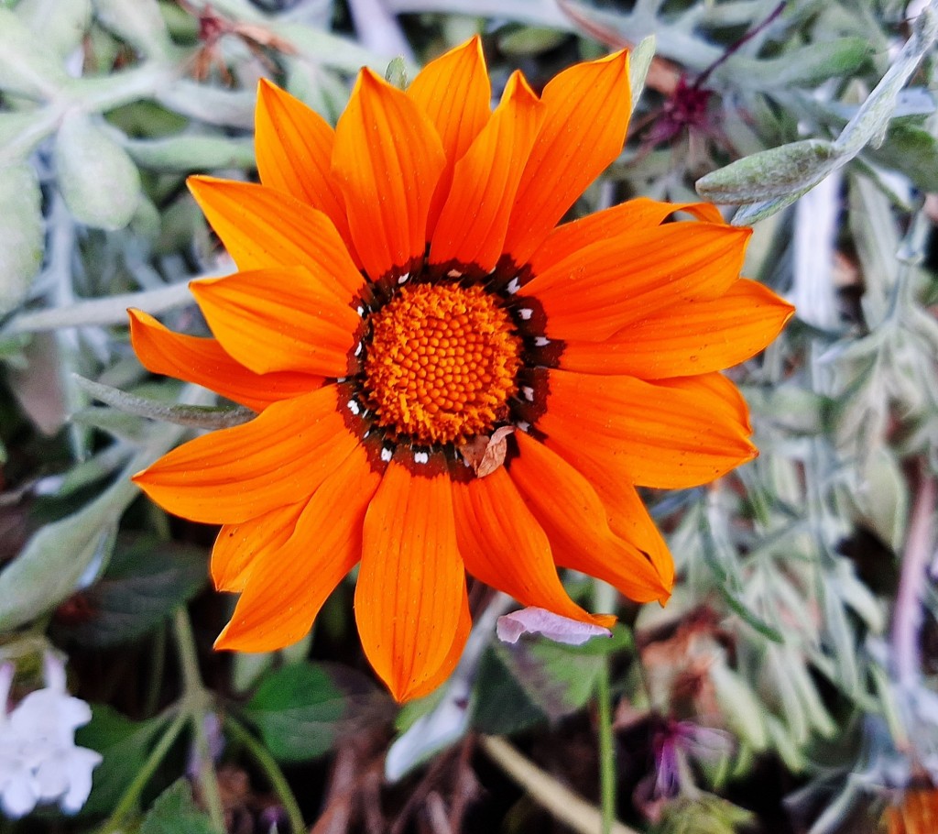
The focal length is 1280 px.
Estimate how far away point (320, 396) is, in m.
0.138
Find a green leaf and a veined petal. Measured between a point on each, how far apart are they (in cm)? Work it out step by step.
Green leaf: pixel (140, 589), depth ≈ 17.1 cm
Veined petal: pixel (409, 580), depth ≈ 14.1 cm
Gap across the image ≈ 3.8 cm
Depth gap = 17.1 - 14.1 = 3.0 cm
Straight-line distance = √(gap across the image² + depth gap²) = √(3.8² + 3.0²) = 4.8 cm
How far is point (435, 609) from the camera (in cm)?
14.1
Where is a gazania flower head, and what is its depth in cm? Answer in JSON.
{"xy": [450, 362], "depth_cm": 14.9}
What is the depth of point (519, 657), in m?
0.172
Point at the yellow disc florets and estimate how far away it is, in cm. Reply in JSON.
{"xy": [441, 363], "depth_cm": 14.9}
